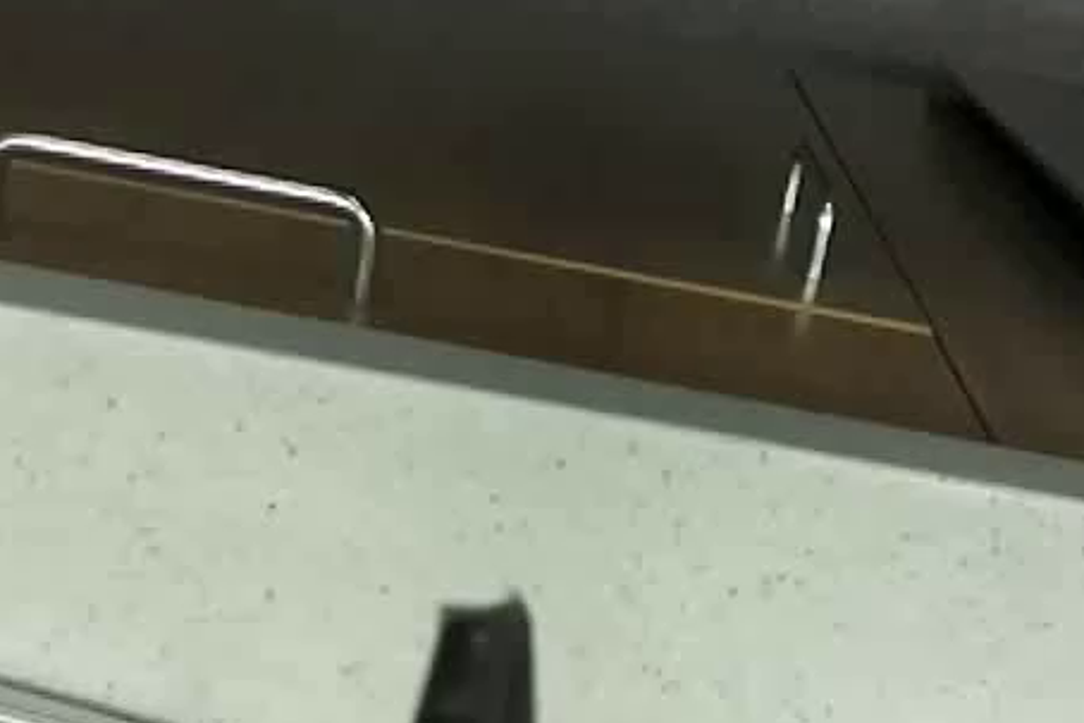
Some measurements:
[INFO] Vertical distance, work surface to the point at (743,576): 0 centimeters
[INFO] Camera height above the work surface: 36 centimeters
